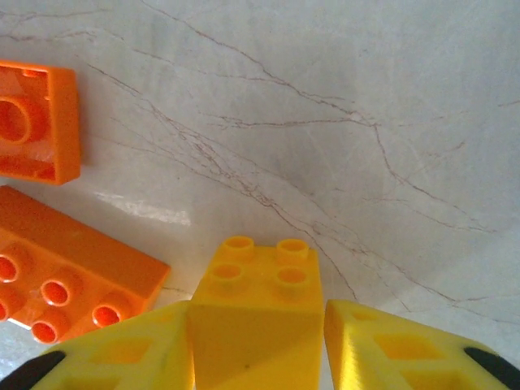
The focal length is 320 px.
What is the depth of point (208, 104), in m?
0.091
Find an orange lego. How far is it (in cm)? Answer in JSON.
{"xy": [38, 93], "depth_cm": 8.5}
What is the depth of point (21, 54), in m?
0.093
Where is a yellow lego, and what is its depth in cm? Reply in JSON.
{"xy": [255, 316], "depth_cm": 7.9}
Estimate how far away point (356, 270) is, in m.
0.102
